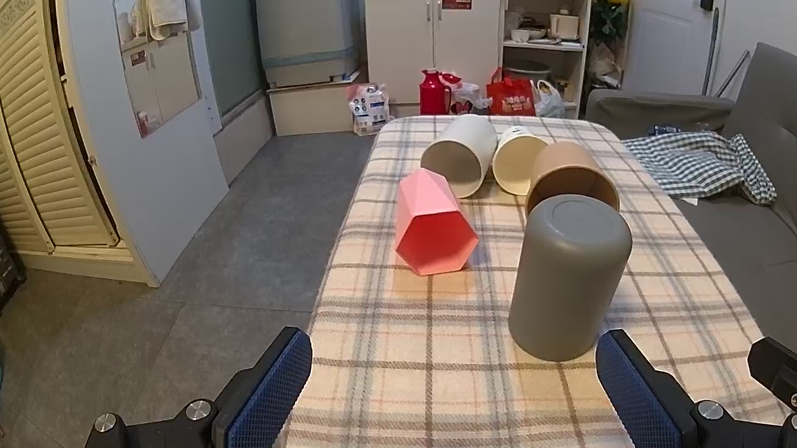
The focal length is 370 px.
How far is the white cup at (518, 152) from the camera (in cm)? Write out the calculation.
Physical size: about 7.4 cm
Opposite edges: (504, 190), (528, 130)
Size in pixels = sqrt((528 - 504)^2 + (190 - 130)^2) = 65 px
Distance from the camera = focal length * physical size / size in pixels = 370 * 7.4 / 65 = 42.1 cm
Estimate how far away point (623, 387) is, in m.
0.09
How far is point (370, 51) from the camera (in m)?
1.77
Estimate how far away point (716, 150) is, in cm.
88.5
